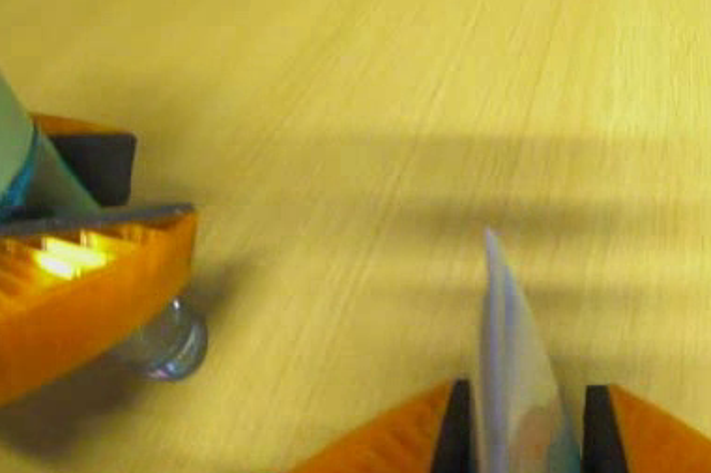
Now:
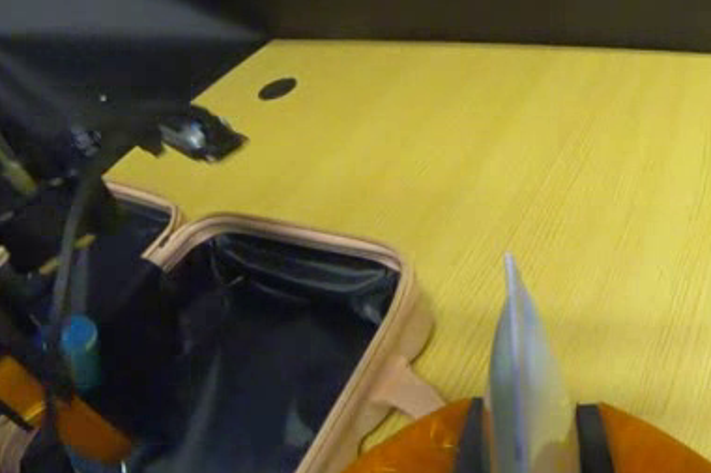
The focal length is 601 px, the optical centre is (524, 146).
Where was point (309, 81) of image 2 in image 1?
out of view
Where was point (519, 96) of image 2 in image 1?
out of view
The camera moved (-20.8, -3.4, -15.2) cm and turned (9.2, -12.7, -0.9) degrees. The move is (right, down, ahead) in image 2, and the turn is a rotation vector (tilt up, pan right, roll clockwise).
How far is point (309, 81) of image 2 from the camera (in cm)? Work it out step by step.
Same point in image 1: out of view, so can't triangulate
Estimated depth ≈ 73.1 cm
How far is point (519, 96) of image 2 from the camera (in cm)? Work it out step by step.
Same point in image 1: out of view, so can't triangulate
Estimated depth ≈ 61.3 cm
